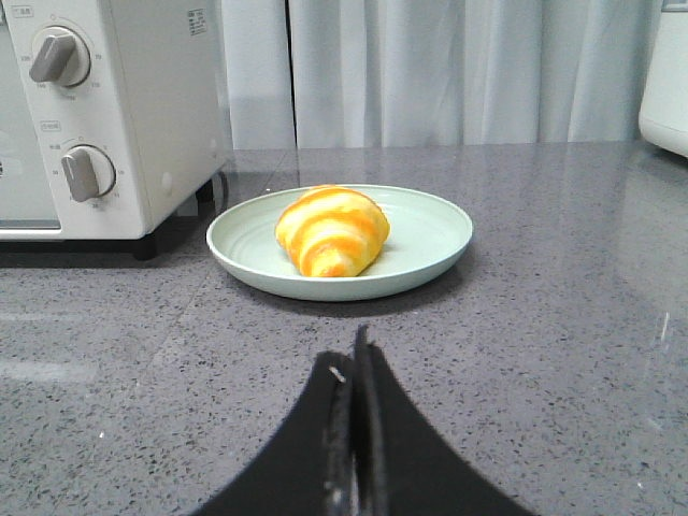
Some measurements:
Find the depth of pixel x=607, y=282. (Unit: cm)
~35.7 centimetres

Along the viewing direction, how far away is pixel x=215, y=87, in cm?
~52.2 centimetres

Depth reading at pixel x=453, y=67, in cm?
~71.1 centimetres

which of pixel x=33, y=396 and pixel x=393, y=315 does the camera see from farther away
pixel x=393, y=315

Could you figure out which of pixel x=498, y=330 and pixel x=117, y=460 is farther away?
pixel x=498, y=330

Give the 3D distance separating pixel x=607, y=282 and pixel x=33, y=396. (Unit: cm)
~34.8 centimetres

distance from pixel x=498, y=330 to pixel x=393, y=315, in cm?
~6.2 centimetres

